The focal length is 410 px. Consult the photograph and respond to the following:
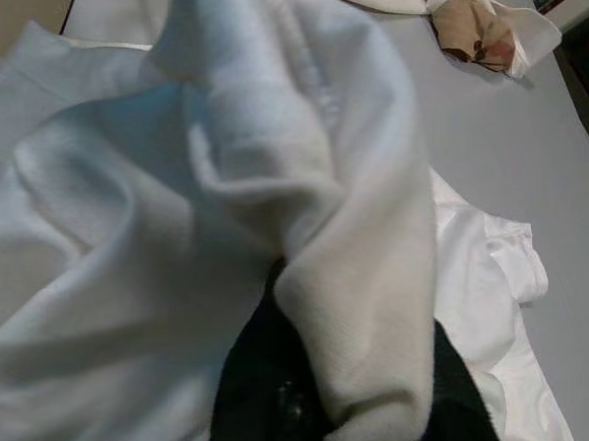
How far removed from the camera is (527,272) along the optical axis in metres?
0.341

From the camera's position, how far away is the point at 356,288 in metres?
0.057

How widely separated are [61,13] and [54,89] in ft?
0.165

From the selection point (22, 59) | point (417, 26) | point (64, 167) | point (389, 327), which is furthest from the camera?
point (417, 26)

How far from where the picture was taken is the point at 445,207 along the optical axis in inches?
11.43

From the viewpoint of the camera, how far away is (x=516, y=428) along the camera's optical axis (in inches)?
9.92

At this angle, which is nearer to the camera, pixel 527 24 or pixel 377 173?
pixel 377 173

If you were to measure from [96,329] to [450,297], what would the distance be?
0.644 ft

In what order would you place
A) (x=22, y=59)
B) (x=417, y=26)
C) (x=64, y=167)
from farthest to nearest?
(x=417, y=26) > (x=22, y=59) > (x=64, y=167)

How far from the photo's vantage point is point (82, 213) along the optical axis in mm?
104

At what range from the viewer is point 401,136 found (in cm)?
6.2

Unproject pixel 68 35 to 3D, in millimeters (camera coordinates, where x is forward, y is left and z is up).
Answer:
(195, 107, 88)

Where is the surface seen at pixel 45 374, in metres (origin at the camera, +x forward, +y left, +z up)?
(0.102, 0.062, -0.039)

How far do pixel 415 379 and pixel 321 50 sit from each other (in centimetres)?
5.4

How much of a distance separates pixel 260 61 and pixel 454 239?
0.228m

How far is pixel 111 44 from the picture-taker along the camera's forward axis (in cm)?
20.7

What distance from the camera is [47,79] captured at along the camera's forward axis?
0.573 ft

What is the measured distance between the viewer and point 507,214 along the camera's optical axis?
37.5 cm

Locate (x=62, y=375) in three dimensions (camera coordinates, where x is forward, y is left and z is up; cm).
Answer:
(10.4, 5.9, -3.9)

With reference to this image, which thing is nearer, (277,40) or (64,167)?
(277,40)

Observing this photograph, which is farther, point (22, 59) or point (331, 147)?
point (22, 59)

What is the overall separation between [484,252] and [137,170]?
0.256 meters

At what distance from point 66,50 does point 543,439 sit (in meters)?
0.354
